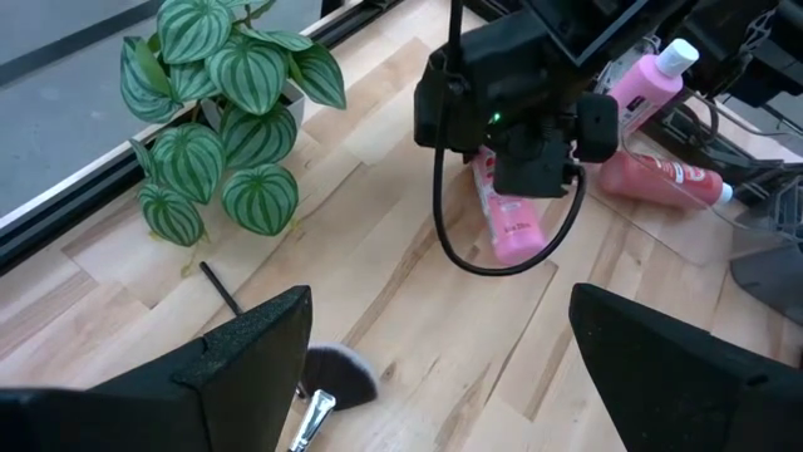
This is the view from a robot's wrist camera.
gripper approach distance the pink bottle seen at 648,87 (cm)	31.2
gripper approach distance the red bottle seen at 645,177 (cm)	35.7
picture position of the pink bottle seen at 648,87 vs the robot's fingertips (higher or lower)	higher
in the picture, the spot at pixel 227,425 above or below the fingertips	below
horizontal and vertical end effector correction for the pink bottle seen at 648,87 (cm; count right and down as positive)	(+22.1, -5.2)
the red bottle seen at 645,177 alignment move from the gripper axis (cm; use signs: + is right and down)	(+26.3, +4.6)
